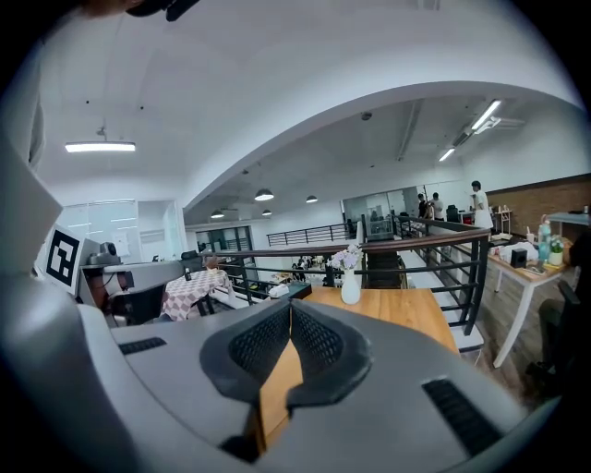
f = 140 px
Prompt: Seen from the camera, which is farther off, the surface at column 335, row 297 or the surface at column 315, row 141? Use a full sentence.
Response: Of the two, the surface at column 335, row 297 and the surface at column 315, row 141, the farther is the surface at column 315, row 141.

Prompt: Seen from the camera, which is farther off, the surface at column 247, row 300 or the surface at column 261, row 138? Use a full sentence.
Response: Of the two, the surface at column 247, row 300 and the surface at column 261, row 138, the farther is the surface at column 247, row 300.

Prompt: Seen from the camera, which is farther off, the surface at column 174, row 162 or the surface at column 186, row 289? Use a full sentence.
Response: Of the two, the surface at column 174, row 162 and the surface at column 186, row 289, the farther is the surface at column 174, row 162.

